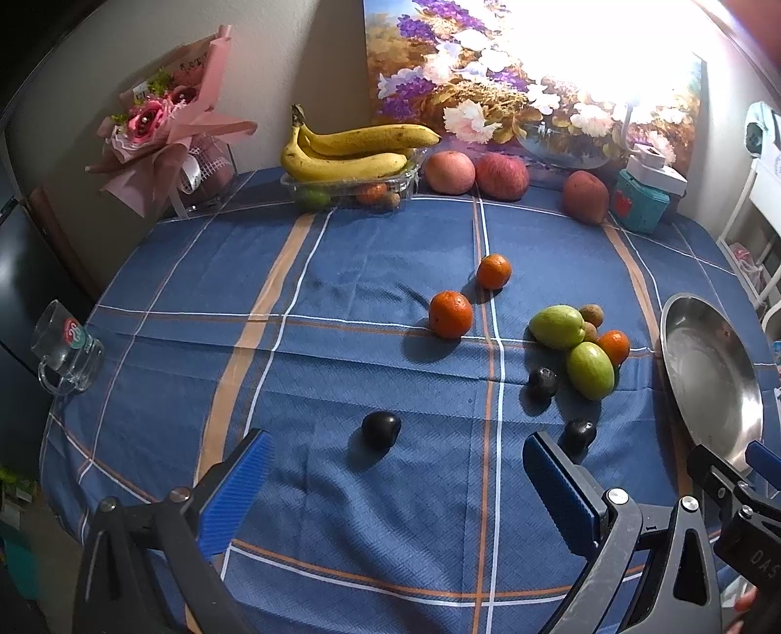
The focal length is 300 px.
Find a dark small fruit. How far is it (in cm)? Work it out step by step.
Pixel: (380, 427)
Edges: (362, 423), (396, 436)
Apparent size = √((396 − 362)² + (436 − 423)²) = 36 px
True size ≈ 2.6 cm
Distance from the camera = focal length × true size / apparent size = 300 × 2.6 / 36 = 21.7 cm
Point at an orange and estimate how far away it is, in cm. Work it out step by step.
Pixel: (448, 309)
Edges: (450, 290), (450, 338)
Apparent size = 338 − 290 = 48 px
True size ≈ 4.0 cm
Distance from the camera = focal length × true size / apparent size = 300 × 4.0 / 48 = 25.0 cm
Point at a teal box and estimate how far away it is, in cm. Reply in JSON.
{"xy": [635, 212], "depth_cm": 32.6}
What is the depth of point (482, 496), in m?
0.188
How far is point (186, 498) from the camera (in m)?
0.061
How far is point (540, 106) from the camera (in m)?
0.309
